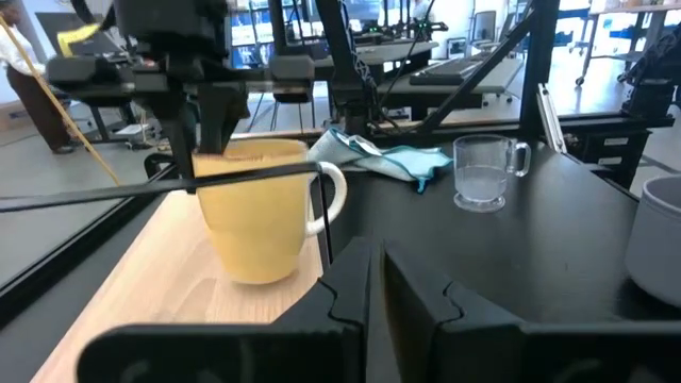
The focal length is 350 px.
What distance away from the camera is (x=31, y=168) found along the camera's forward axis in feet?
10.698

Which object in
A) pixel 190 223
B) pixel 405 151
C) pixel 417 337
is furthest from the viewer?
pixel 405 151

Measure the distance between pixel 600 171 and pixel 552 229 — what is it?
0.697ft

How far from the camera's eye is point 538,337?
0.035 meters

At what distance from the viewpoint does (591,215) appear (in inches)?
16.56

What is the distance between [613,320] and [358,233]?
0.856ft

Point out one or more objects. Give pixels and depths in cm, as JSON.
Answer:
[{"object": "board", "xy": [127, 309], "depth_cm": 28.0}]

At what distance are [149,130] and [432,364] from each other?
13.340 feet

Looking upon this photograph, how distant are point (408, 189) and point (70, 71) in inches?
16.53

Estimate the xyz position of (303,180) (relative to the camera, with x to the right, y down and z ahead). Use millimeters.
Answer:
(-30, -11, 263)

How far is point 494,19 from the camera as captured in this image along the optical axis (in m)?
3.350

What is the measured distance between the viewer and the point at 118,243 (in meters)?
0.462

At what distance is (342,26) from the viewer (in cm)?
59.0

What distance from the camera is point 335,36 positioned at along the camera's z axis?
0.609 meters

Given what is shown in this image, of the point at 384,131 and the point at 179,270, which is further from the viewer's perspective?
the point at 384,131

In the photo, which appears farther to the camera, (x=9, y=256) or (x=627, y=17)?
(x=627, y=17)

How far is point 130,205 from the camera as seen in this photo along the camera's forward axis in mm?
551

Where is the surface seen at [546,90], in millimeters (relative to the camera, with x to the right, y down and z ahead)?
(398, -204, 670)
